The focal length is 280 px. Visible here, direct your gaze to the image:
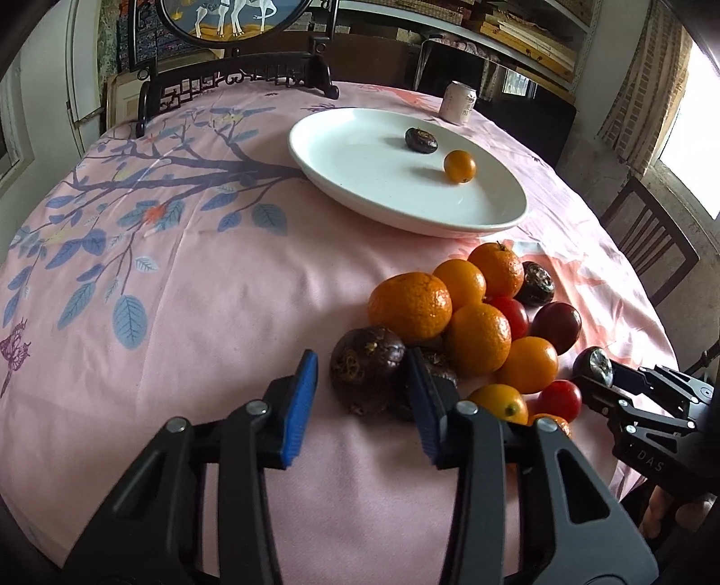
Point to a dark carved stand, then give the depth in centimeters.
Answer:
[234, 77], 37.5 centimeters

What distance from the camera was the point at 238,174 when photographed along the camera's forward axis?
0.234 m

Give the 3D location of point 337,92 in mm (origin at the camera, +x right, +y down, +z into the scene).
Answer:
(-44, -381, 449)

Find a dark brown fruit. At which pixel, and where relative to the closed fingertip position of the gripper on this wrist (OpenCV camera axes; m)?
(365,383), offset (0.002, 0.007, -0.017)

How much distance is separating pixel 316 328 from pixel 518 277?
13.9 centimetres

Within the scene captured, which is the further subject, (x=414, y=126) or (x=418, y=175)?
(x=414, y=126)

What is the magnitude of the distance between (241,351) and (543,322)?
0.192m

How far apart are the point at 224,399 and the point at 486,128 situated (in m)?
0.659

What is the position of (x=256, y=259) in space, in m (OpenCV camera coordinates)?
(-0.069, -0.017, 0.176)

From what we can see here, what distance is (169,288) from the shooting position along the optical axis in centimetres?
14.8

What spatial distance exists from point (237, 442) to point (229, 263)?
0.134m

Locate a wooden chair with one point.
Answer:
(648, 243)

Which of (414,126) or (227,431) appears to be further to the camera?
(414,126)

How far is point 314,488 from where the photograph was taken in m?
0.098

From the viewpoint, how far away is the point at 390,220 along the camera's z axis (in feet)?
0.613

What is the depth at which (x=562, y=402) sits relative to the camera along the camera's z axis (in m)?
0.119

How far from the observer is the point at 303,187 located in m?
0.231

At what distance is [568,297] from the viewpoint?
8.08 inches

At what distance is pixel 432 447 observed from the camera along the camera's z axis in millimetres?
70

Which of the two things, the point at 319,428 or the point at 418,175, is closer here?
the point at 319,428

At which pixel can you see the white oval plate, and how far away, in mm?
(369, 167), 266 mm
